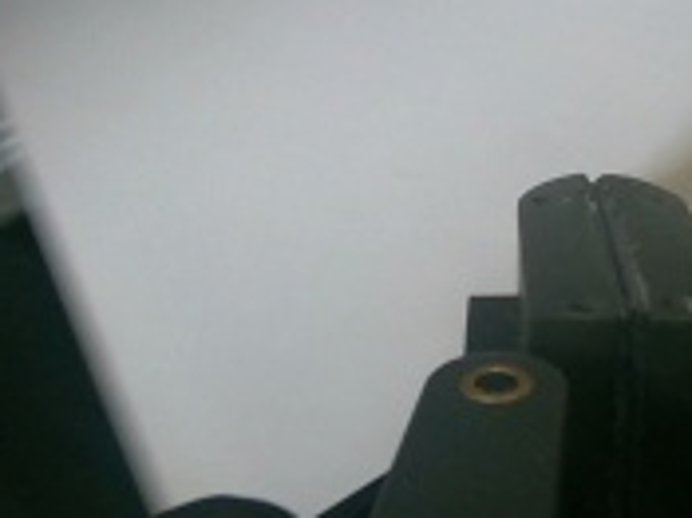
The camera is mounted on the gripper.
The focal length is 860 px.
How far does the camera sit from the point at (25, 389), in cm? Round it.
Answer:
around 19 centimeters
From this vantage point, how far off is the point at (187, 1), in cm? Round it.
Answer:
around 22 centimeters
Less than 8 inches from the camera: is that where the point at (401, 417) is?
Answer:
yes
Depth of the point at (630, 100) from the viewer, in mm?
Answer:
around 152 millimeters
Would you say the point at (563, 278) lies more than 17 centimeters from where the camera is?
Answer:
no
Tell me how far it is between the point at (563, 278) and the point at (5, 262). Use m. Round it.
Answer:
around 0.16 meters
